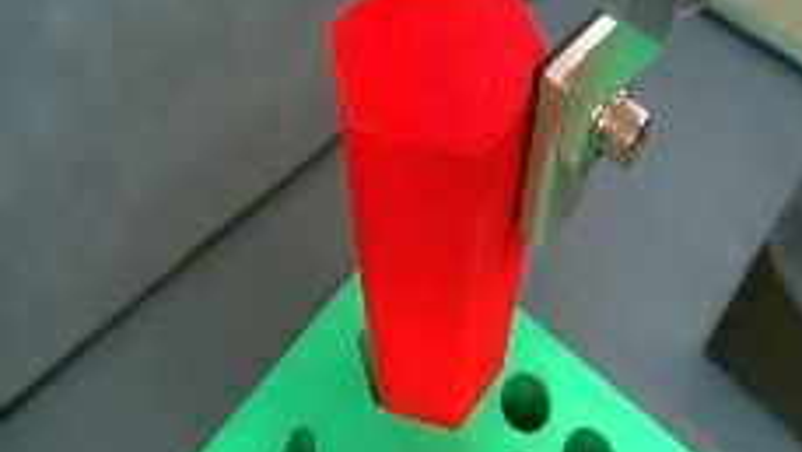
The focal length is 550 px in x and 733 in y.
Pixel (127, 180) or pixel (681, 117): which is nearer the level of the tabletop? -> Of pixel (127, 180) and pixel (681, 117), pixel (681, 117) is lower.
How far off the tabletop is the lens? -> The camera is 26.3 centimeters above the tabletop.
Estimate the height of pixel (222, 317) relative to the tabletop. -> Pixel (222, 317) is 0.0 centimeters above the tabletop.
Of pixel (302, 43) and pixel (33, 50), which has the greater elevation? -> The one that's higher is pixel (33, 50).
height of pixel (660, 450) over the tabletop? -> Relative to the tabletop, the height of pixel (660, 450) is 4.9 centimeters.
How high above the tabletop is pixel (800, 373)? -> Measured up from the tabletop, pixel (800, 373) is at 3.3 centimeters.
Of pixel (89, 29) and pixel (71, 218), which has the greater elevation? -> Of pixel (89, 29) and pixel (71, 218), pixel (89, 29) is higher.
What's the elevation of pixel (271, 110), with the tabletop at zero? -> Pixel (271, 110) is 3.1 centimeters above the tabletop.
